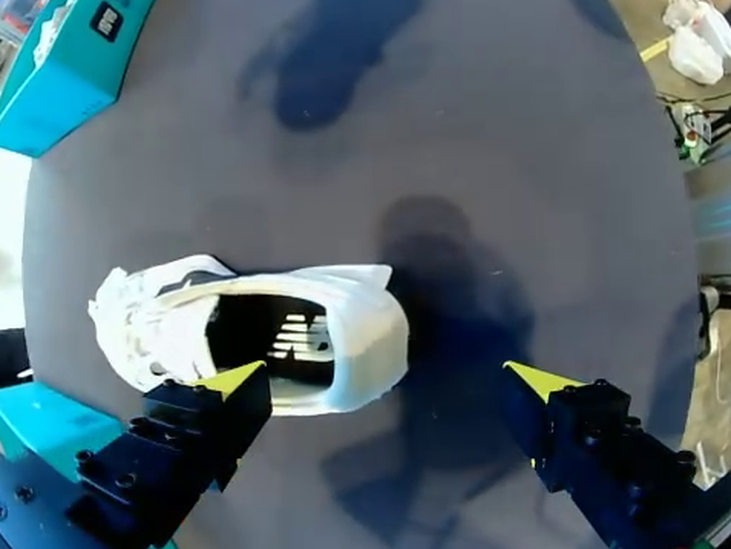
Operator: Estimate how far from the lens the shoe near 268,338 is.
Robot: 20.8 centimetres
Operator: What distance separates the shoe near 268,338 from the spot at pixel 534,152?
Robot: 24.2 centimetres
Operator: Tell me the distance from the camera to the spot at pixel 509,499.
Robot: 22.1 centimetres
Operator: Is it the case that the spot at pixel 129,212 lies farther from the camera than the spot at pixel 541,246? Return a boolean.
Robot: True
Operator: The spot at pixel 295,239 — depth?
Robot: 24.9 centimetres
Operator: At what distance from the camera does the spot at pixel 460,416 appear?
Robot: 22.9 centimetres
